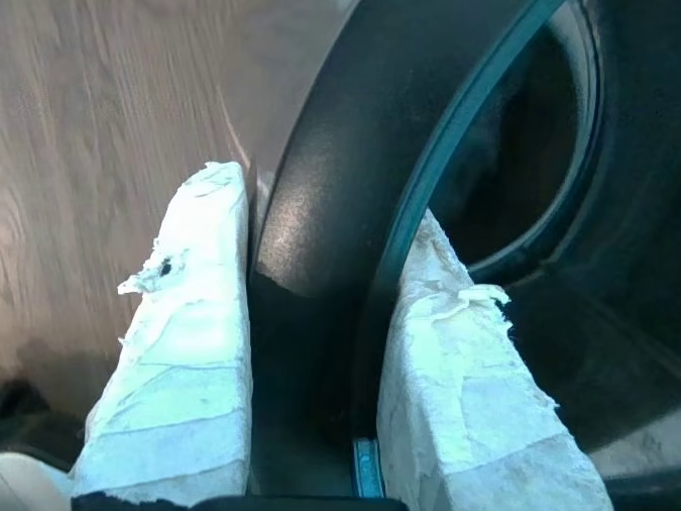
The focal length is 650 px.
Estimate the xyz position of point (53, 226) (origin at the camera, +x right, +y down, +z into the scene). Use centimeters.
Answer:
(-33.1, -3.2, 70.9)

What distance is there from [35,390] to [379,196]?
72.7 centimetres

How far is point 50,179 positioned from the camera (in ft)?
2.297

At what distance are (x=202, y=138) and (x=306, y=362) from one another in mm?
625

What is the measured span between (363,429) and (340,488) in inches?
0.47

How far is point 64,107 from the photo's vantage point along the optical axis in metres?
0.689

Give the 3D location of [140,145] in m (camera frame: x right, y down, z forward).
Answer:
(-0.226, -0.123, 0.703)

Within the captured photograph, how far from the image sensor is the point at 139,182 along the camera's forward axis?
0.709m

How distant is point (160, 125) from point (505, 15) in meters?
0.649

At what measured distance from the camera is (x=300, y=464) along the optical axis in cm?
12.1

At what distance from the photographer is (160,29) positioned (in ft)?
2.246

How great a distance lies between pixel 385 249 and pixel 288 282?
0.72 inches

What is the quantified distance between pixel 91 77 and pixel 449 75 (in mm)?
674

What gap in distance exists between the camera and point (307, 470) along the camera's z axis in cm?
12.2

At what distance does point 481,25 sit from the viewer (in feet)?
0.338

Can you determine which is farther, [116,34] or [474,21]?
[116,34]

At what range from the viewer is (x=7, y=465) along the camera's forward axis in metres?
0.484

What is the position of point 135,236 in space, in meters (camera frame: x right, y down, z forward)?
(-0.235, -0.021, 0.719)

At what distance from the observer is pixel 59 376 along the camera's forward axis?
74.0 centimetres
